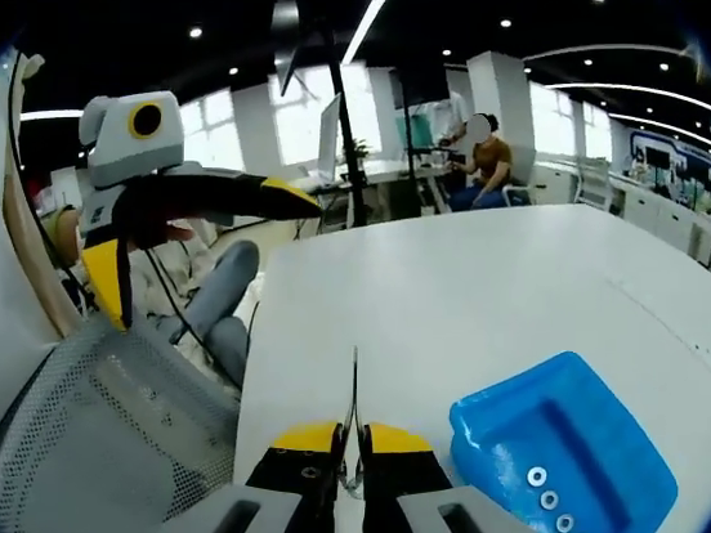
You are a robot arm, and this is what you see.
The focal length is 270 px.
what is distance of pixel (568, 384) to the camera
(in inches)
5.9 in

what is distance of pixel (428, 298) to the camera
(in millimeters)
355 mm

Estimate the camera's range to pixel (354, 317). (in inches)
13.3 in

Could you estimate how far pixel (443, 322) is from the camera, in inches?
11.9 in

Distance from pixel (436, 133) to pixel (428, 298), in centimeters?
235.8 cm

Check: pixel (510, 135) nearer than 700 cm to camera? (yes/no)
yes

